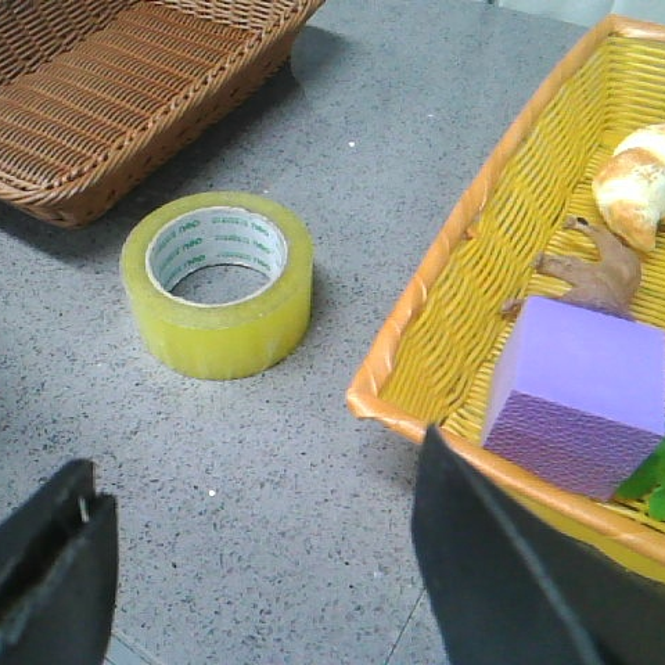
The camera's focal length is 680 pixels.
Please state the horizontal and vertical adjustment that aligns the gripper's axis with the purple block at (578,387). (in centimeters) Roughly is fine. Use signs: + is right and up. (+13, -6)
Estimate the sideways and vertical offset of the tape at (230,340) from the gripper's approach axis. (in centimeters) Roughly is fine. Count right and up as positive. (-1, -7)
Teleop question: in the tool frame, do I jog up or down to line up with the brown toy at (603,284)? down
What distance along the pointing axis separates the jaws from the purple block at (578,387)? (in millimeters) 162
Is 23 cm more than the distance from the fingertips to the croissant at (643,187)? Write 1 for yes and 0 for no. 0
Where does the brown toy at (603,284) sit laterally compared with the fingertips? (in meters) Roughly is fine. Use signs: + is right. +0.19
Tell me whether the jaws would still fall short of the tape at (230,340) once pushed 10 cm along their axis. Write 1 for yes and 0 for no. 1
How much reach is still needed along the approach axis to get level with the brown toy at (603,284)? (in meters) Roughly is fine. 0.25
